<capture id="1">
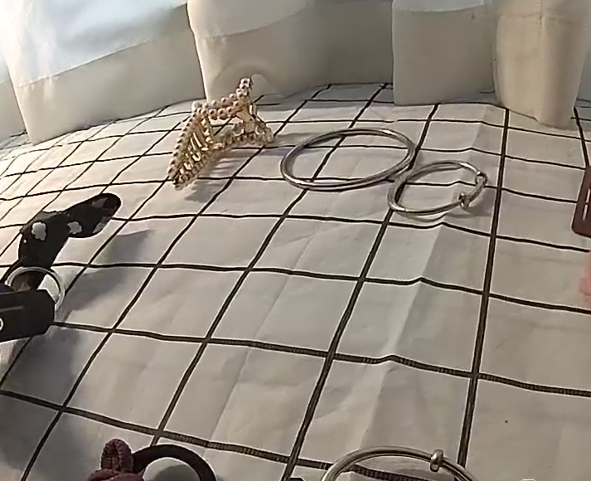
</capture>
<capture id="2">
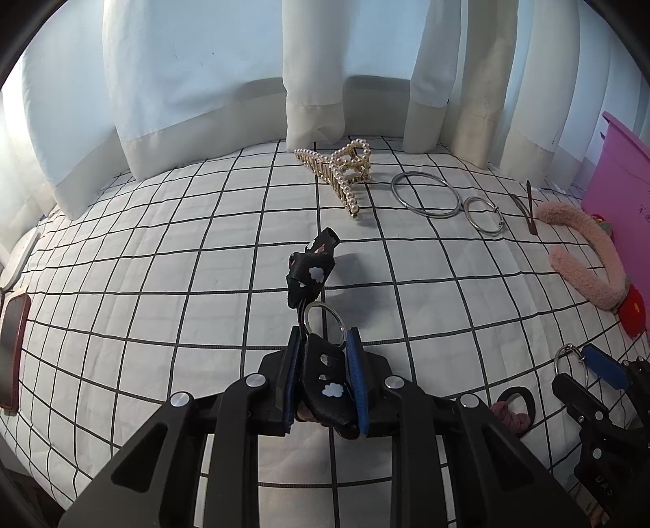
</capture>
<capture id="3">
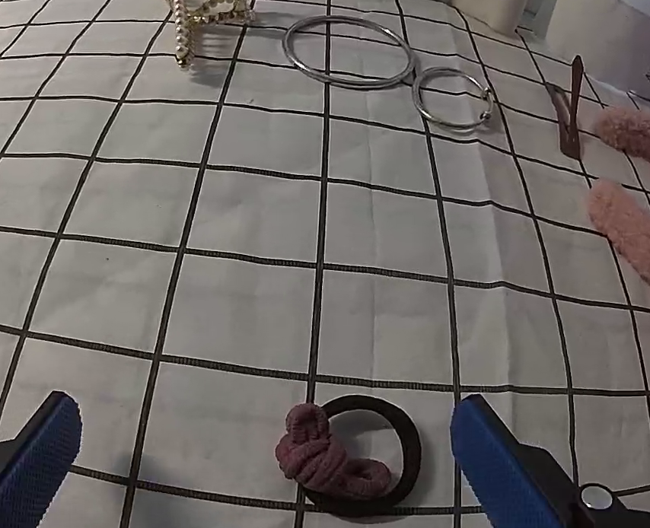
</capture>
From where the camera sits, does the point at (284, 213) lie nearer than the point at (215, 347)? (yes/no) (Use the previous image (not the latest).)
No.
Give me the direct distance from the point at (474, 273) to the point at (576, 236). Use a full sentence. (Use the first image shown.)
A straight line from the point at (474, 273) to the point at (576, 236) would be 5.5 centimetres long.
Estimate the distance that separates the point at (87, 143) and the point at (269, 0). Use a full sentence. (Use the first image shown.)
The distance of the point at (87, 143) from the point at (269, 0) is about 18.4 centimetres.
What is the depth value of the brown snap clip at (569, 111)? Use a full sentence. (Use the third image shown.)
Along the camera's viewing axis, the brown snap clip at (569, 111) is 24.0 centimetres out.
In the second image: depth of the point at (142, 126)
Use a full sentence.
Seen from the camera, the point at (142, 126) lies at a depth of 19.4 centimetres.
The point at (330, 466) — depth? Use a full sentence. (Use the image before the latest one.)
The z-distance from the camera to the point at (330, 466) is 9.3 centimetres.
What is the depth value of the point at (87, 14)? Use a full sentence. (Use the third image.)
The depth of the point at (87, 14) is 22.7 centimetres.
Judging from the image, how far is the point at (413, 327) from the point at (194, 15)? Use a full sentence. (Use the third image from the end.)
As the crow flies, the point at (413, 327) to the point at (194, 15) is 27.7 centimetres.
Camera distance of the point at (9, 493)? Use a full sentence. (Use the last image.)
In camera coordinates, the point at (9, 493) has a depth of 6.4 centimetres.
